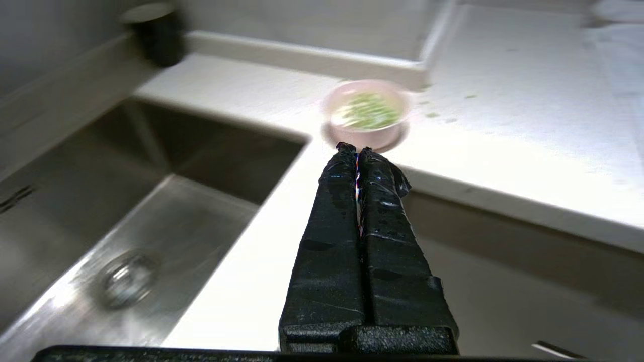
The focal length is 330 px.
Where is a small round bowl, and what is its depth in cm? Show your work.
Location: (376, 139)
Endpoints: (326, 118), (409, 111)
Apparent size = √((409 - 326)² + (118 - 111)²) = 83 px
Real size ≈ 11.3 cm
Distance from the camera = focal length · real size / apparent size = 330 · 11.3 / 83 = 44.9 cm
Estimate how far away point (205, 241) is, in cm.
62.8
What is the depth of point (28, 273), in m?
0.542
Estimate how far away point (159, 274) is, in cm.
59.3
